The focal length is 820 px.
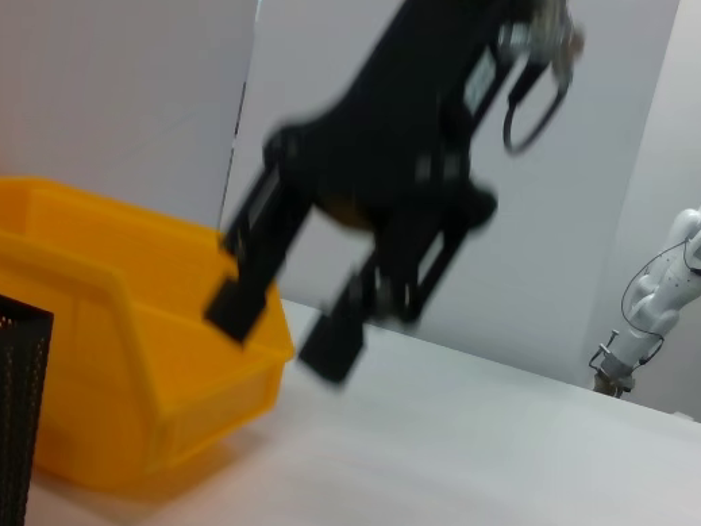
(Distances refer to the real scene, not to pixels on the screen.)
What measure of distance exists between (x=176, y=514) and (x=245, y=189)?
1.643ft

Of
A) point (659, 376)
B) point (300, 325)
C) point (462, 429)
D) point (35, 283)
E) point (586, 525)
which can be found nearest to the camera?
point (35, 283)

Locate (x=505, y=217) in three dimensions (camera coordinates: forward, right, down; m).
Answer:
(0.819, 0.155, -0.046)

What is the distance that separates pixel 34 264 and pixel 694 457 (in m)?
0.518

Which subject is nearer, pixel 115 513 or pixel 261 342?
pixel 115 513

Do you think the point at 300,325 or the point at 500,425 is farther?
the point at 300,325

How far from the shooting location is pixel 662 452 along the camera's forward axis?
65.1 cm

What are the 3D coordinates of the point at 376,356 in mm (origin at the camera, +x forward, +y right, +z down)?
(739, 23, 84)

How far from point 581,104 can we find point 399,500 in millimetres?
465

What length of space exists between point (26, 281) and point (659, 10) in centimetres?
62.0

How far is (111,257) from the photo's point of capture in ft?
1.775

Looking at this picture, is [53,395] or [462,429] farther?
[462,429]

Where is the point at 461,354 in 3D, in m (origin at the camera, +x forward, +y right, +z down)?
(0.799, 0.108, 0.089)

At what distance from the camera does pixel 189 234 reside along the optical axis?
52.0 cm

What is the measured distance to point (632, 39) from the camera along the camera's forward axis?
30.43 inches

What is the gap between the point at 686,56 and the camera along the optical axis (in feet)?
7.768

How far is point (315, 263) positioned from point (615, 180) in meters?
0.313

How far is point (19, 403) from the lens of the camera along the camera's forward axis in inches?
13.22

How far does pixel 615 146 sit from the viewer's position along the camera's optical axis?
0.789 metres

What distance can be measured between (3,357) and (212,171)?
0.541 metres

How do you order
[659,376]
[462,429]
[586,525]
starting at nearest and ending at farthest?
1. [586,525]
2. [462,429]
3. [659,376]

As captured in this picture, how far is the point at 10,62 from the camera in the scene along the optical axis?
537mm

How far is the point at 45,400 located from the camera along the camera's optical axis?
41.9 cm
